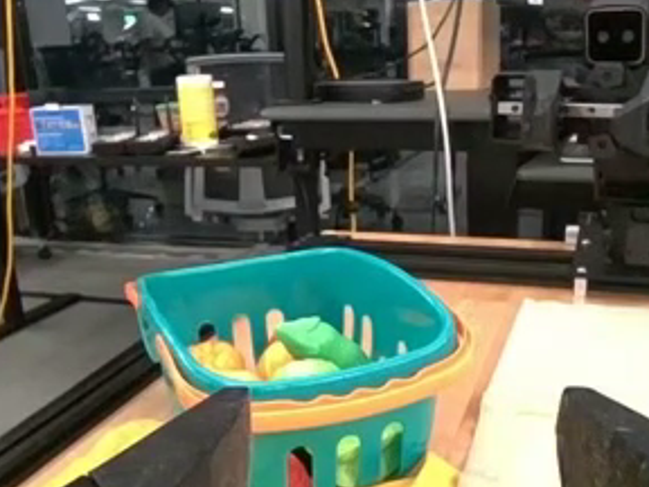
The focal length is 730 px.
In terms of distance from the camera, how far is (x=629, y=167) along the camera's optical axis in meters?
0.671

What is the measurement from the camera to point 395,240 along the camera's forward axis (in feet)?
2.849

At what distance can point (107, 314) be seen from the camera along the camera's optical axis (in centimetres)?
305.2

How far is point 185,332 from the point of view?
1.826 feet

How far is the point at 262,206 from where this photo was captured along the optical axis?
2604 mm

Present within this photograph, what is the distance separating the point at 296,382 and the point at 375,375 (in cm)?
4.0

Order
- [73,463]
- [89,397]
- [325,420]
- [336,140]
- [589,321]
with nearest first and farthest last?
[325,420] → [73,463] → [89,397] → [589,321] → [336,140]

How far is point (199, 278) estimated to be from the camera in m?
0.557

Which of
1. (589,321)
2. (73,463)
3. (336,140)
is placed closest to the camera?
(73,463)

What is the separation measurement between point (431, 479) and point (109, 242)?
3658mm

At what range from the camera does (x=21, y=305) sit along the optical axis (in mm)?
2993

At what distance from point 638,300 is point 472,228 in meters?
0.432

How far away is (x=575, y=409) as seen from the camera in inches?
3.75

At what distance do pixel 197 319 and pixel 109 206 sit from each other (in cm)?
342.7

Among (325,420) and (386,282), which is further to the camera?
(386,282)

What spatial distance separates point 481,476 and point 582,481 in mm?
345

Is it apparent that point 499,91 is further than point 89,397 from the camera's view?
Yes

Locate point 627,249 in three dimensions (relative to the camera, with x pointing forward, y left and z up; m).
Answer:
(0.706, -0.297, -0.006)

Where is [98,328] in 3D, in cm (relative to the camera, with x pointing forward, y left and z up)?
(291.6, 90.2, -34.0)

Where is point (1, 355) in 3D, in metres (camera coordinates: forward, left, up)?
(2.689, 1.191, -0.414)

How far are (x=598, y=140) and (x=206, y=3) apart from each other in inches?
129.33

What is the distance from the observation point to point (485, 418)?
1.575ft

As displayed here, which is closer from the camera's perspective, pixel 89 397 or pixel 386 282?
pixel 386 282
